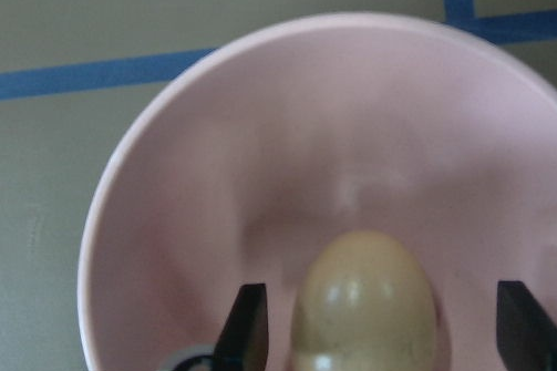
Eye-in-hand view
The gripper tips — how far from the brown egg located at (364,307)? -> That's about 1.5cm.
